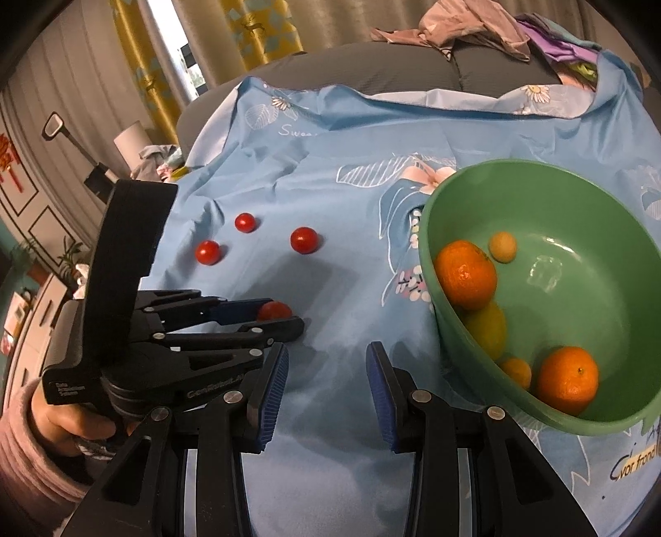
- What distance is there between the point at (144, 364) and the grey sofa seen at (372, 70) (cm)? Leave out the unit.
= 60.4
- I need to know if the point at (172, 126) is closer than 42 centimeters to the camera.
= no
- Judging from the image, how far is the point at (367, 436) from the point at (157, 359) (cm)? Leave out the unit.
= 11.6
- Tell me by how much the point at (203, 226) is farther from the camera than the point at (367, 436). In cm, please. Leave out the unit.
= 19.0
